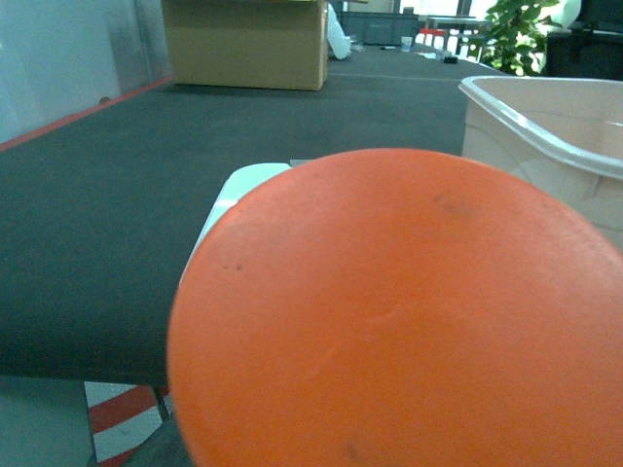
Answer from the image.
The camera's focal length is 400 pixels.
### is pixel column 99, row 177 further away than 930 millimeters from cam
nope

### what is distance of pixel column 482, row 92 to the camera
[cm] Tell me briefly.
Pixel column 482, row 92 is at a depth of 40.4 centimeters.

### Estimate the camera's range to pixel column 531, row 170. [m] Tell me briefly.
Pixel column 531, row 170 lies at roughly 0.315 meters from the camera.

